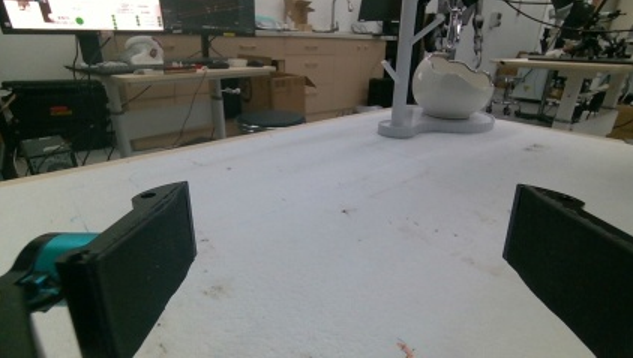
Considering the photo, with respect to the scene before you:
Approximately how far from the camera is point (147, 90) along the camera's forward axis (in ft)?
5.589

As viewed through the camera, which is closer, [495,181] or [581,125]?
[495,181]

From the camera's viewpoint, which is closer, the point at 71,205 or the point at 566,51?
the point at 71,205

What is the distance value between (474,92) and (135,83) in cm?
120.3

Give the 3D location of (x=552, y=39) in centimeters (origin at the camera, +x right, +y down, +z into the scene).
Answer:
(168.8, -99.7, 230.0)

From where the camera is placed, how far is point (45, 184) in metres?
0.305

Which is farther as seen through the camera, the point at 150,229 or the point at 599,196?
the point at 599,196

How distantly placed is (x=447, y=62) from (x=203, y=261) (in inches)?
22.54

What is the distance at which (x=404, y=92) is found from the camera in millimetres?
484

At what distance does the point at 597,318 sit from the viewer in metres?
0.064

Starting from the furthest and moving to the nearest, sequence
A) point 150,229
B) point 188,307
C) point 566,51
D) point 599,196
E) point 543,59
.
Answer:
1. point 566,51
2. point 543,59
3. point 599,196
4. point 188,307
5. point 150,229

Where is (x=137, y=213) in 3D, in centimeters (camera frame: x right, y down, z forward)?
(-3.8, 0.7, 6.8)

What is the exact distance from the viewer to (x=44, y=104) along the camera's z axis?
196.1cm

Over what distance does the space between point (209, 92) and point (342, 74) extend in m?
1.575

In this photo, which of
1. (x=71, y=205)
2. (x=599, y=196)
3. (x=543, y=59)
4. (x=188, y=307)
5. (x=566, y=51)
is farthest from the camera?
(x=566, y=51)

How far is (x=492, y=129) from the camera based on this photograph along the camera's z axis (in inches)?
21.96

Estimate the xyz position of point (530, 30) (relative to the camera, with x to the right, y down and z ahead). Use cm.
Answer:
(208.7, -145.0, 314.1)

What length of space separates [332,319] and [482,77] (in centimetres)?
56.7

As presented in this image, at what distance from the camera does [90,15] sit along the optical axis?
133.6 centimetres

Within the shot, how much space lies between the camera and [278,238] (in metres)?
0.234

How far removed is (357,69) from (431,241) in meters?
3.226

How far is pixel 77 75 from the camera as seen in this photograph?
2.149 meters

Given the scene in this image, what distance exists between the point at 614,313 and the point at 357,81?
340.9 cm
